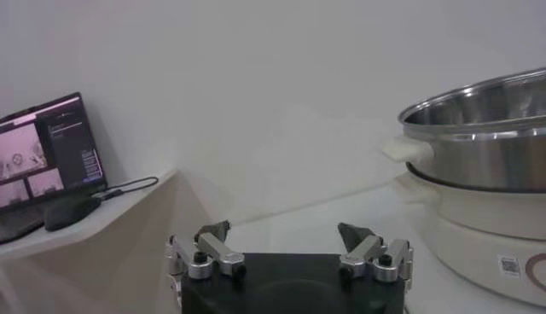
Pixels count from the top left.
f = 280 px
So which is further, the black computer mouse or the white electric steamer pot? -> black computer mouse
